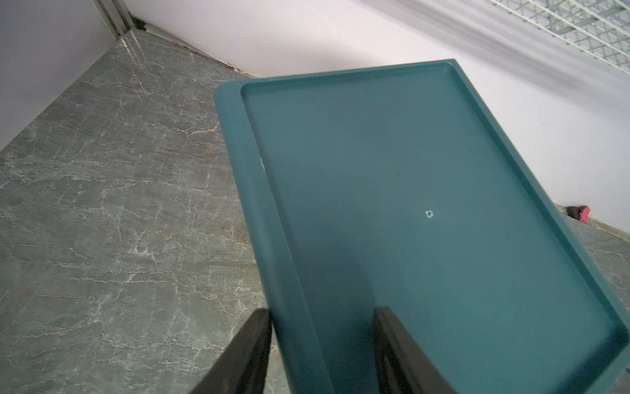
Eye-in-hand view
Query: Distance from camera to the surface at [81, 41]: does it exceed 27 centimetres? Answer yes or no.
Result: yes
Query: Distance from camera to the surface at [401, 66]: does it exceed 8.9 centimetres? Answer yes or no.
Result: yes
Query: Distance from camera to the surface at [553, 306]: does it exceed 28 centimetres? Answer yes or no.
Result: no
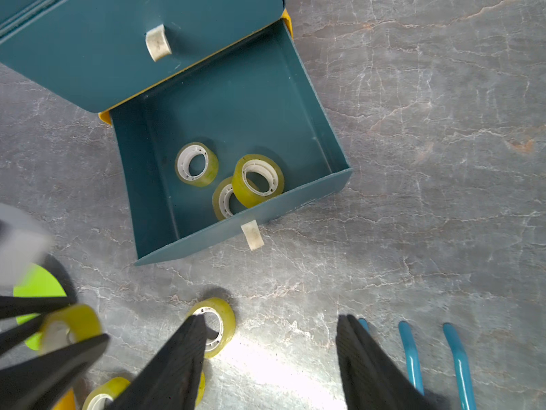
Query: Distance from camera to the surface at [382, 139]: does it exceed 43 centimetres? Answer yes or no.
Result: no
Query: Distance from camera to the surface at [128, 255]: does it exceed 50 centimetres? Answer yes or no.
Result: no
Query: Distance from camera to the surface at [434, 219]: does it exceed 40 centimetres? Answer yes or no.
Result: no
